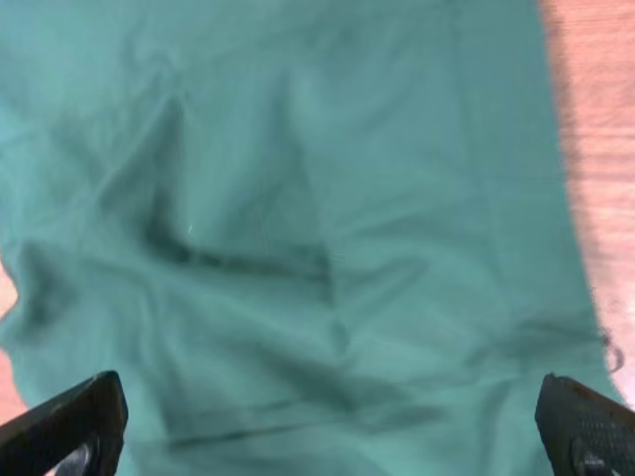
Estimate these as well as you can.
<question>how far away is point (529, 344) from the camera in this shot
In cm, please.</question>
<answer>23.6</answer>
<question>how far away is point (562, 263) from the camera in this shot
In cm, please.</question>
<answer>22.2</answer>
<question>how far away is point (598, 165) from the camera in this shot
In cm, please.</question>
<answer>20.9</answer>
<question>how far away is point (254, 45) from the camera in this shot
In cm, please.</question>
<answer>27.2</answer>
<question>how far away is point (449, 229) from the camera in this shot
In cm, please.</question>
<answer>24.3</answer>
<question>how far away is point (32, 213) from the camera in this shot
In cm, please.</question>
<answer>37.9</answer>
